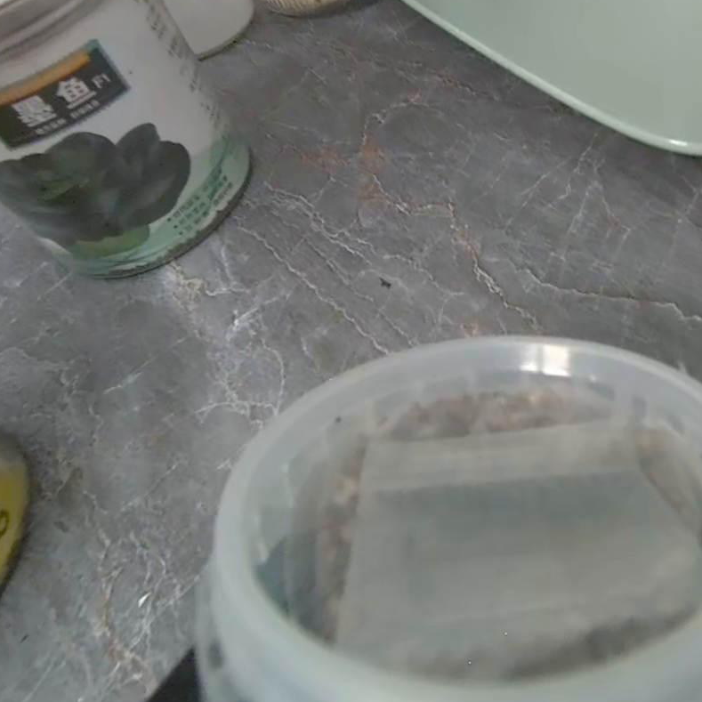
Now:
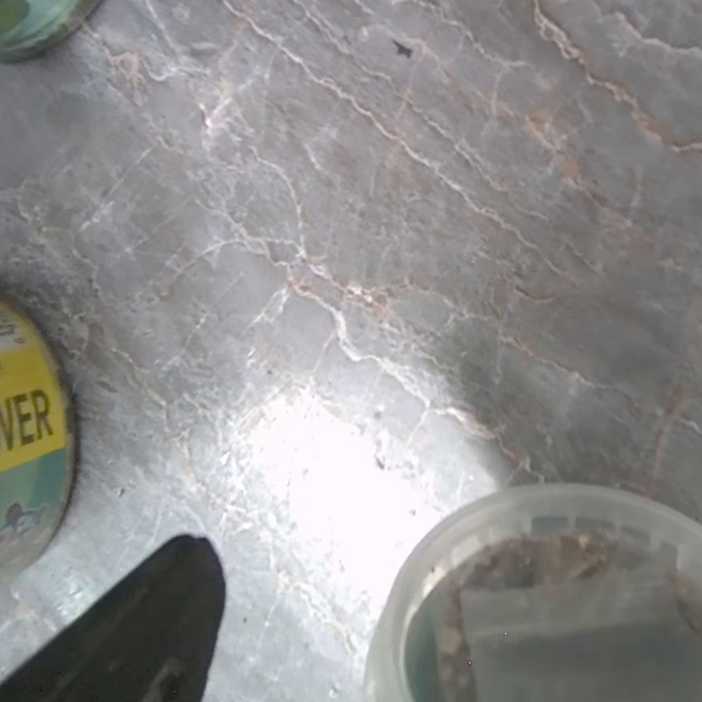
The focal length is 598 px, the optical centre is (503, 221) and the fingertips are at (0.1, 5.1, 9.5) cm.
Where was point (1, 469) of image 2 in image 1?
out of view
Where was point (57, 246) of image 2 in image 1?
[78, 404]
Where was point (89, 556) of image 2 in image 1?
out of view
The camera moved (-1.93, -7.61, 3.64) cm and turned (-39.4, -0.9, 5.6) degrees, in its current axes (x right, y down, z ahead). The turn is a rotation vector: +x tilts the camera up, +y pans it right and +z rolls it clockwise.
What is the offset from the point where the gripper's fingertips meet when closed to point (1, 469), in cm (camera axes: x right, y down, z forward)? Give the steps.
Same point in image 1: out of view, so can't triangulate
Depth ≈ 13.8 cm
Right of the camera ≈ -11.6 cm
Down from the camera ≈ 5.4 cm
From the fingertips = (right, down, depth) - fingertips = (-11.6, 5.4, 13.8) - (0.1, 5.1, 9.5) = (-11.7, 0.3, 4.3) cm
If I closed now, would that point be between the fingertips? no
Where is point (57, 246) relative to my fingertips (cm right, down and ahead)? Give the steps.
Same point in image 1: (78, 404)
Lens distortion: small
With the camera's turn undone = (78, 404) rotated by (39.4, 0.9, -5.6) degrees = (87, 18)
Shift in y = 18 - 246 = -228 px
Pixels from centre = 18 - 221 = -203 px
Depth = (focal length × move down - pixels from centre × move ahead) / shift = (598 × (-7.61) - (-203) × 3.64) / (-228) = (-4550.78 - (-738.92)) / (-228) = -3811.86 / (-228) = 16.7 cm
Right of the camera = (x - centre x) × depth / focal length = (57 - 503) × 16.7 / 598 = -12.5 cm
Down from the camera = (y - centre y) × depth / focal length = (246 - 221) × 16.7 / 598 = 0.7 cm
From the fingertips = (right, down, depth) - fingertips = (-12.5, 0.7, 16.7) - (0.1, 5.1, 9.5) = (-12.6, -4.4, 7.2) cm
If I closed now, would that point be between the fingertips? no
